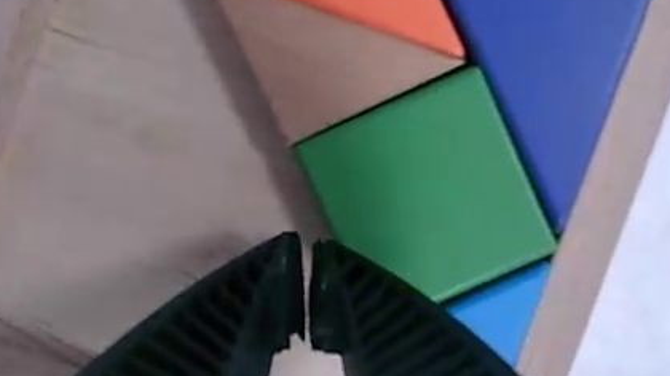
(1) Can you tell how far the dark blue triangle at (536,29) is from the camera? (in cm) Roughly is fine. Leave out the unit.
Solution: 12
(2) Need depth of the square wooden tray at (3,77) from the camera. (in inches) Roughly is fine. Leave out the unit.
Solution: 5
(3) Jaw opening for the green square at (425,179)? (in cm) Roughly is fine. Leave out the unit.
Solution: 3
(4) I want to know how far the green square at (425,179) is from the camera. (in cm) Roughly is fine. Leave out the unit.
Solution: 13
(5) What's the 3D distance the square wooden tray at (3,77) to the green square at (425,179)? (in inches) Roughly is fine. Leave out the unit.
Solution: 3
